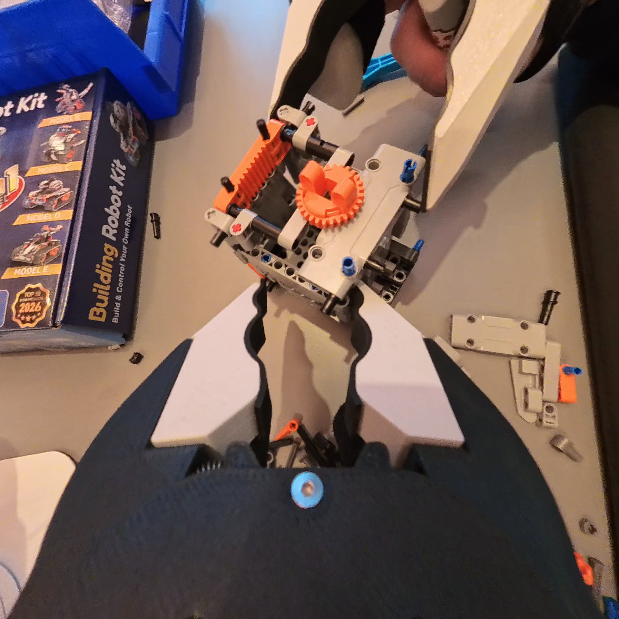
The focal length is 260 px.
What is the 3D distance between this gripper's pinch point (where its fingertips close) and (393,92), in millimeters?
212

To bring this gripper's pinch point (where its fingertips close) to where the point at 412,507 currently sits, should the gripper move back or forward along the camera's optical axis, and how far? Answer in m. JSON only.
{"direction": "back", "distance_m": 0.105}

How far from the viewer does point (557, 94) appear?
0.207 m

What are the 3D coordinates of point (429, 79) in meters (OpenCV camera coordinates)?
(0.071, -0.135, 0.153)

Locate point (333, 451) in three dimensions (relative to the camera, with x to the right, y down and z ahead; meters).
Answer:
(0.017, 0.099, 0.182)

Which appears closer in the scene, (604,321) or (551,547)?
(551,547)

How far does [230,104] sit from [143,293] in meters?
0.209

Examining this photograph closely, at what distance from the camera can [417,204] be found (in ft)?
0.360

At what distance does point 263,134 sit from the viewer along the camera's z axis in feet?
0.413

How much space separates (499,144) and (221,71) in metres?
0.283

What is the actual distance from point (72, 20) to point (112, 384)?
276 mm

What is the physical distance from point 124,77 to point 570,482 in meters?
0.452

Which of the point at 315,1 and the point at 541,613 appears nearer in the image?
the point at 541,613

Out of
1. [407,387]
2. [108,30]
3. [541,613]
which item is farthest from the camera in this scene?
[108,30]

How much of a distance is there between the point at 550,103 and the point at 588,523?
0.294 meters

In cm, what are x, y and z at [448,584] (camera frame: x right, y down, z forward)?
(2.1, 4.1, 3.9)

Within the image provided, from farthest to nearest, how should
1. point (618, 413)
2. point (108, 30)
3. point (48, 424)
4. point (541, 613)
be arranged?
point (48, 424) → point (108, 30) → point (618, 413) → point (541, 613)

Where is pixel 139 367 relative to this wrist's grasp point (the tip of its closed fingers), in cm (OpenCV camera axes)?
(-14.7, 6.5, 7.2)

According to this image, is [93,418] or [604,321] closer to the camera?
[604,321]

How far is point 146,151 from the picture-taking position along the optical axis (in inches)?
10.17

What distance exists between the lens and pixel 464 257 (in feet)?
0.641

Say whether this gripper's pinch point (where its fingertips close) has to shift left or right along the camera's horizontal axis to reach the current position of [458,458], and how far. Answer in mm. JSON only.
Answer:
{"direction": "right", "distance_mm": 33}

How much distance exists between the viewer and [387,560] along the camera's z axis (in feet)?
0.135

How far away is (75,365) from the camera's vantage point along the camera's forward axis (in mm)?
234

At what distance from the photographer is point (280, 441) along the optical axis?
0.188m

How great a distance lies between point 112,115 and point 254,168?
0.638 feet

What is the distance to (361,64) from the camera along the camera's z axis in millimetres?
152
